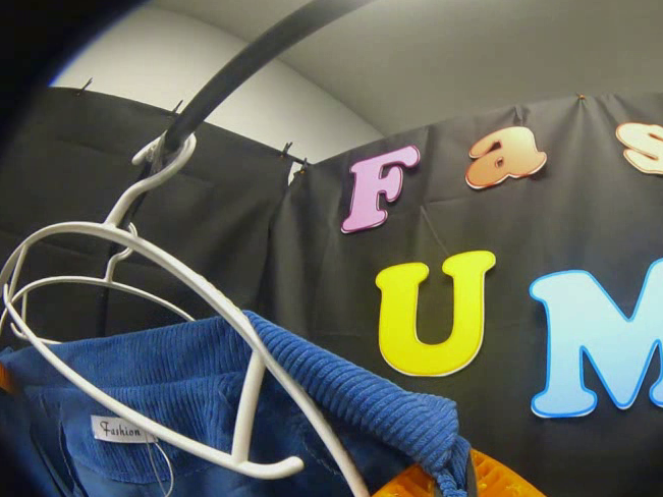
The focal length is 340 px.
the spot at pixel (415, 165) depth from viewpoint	975 millimetres
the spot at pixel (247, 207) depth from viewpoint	1323 millimetres
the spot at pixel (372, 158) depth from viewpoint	1138 millimetres
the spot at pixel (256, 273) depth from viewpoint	1277 millimetres
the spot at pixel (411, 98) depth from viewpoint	2322 millimetres
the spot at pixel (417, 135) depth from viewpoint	1042 millimetres
